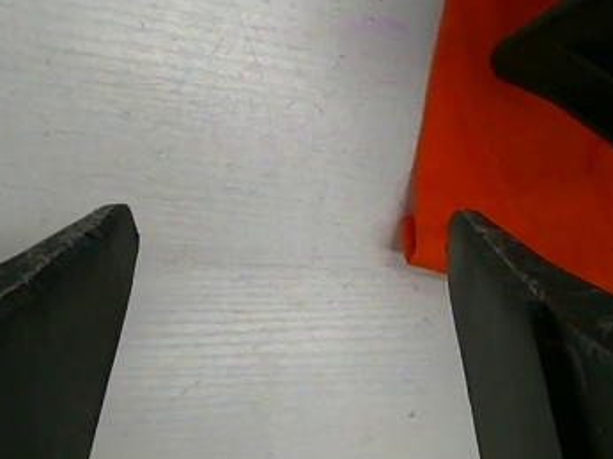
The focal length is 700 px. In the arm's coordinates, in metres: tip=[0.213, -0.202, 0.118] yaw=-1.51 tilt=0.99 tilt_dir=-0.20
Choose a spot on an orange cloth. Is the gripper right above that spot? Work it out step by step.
Orange cloth: at (500, 153)
Going straight down, the gripper lands at: (191, 207)
Error right in the picture ≈ 0.125 m
Error up in the picture ≈ 0.021 m
Picture right, in the arm's axes = (cos(yaw), sin(yaw)) = (cos(-1.51), sin(-1.51)) = (0.061, -0.998)
Picture up, in the arm's axes = (-sin(yaw), cos(yaw)) = (0.998, 0.061)
Move = error right × picture right + error up × picture up = 0.125 × (0.061, -0.998) + 0.021 × (0.998, 0.061) = (0.029, -0.123) m
Goal = tip + move = (0.213, -0.202) + (0.029, -0.123) = (0.242, -0.325) m
Length of the move = √(0.029² + (-0.123)²) = 0.126 m
Lined up (within 0.02 m)? 0.126 ≥ 0.02, so no
